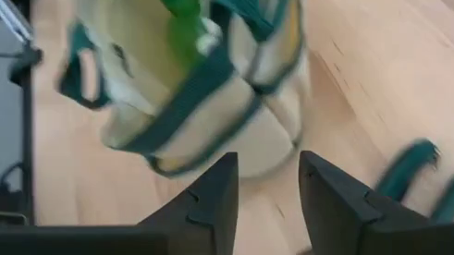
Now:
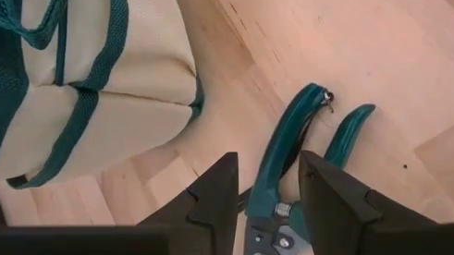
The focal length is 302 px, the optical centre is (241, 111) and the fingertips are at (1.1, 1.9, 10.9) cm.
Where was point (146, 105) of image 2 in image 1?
[276, 125]
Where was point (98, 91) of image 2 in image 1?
[263, 97]
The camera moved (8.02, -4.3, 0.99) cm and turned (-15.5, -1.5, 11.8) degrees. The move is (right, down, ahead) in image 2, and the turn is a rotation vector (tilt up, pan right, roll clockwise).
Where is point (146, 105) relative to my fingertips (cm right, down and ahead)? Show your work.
In image 1: (276, 125)
Lens distortion: small
Without the rotation = (276, 125) rotated by (15.5, 1.5, -11.8) degrees = (279, 34)
Shift in x = 279 - 146 = 133 px
Pixels from centre = 279 - 241 = 38 px
Depth = (focal length * move right - pixels from centre * move ahead) / shift = (302 * 8.02 - 38 * 0.99) / 133 = (2422.04 - 37.62) / 133 = 2384.42 / 133 = 17.9 cm
Right of the camera = (x - centre x) * depth / focal length = (146 - 241) * 17.9 / 302 = -5.6 cm
Down from the camera = (y - centre y) * depth / focal length = (105 - 111) * 17.9 / 302 = -0.4 cm
Offset = (right, down, depth) - fingertips = (-5.6, -0.4, 17.9) - (1.1, 1.9, 10.9) = (-6.7, -2.3, 7.0) cm
Between the fingers? no
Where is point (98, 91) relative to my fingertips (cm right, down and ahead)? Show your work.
In image 1: (263, 97)
Lens distortion: small
Without the rotation = (263, 97) rotated by (15.5, 1.5, -11.8) degrees = (260, 7)
Shift in x = 260 - 98 = 162 px
Pixels from centre = 260 - 241 = 19 px
Depth = (focal length * move right - pixels from centre * move ahead) / shift = (302 * 8.02 - 19 * 0.99) / 162 = (2422.04 - 18.81) / 162 = 2403.23 / 162 = 14.8 cm
Right of the camera = (x - centre x) * depth / focal length = (98 - 241) * 14.8 / 302 = -7.0 cm
Down from the camera = (y - centre y) * depth / focal length = (91 - 111) * 14.8 / 302 = -1.0 cm
Offset = (right, down, depth) - fingertips = (-7.0, -1.0, 14.8) - (1.1, 1.9, 10.9) = (-8.1, -2.9, 3.9) cm
Between the fingers? no
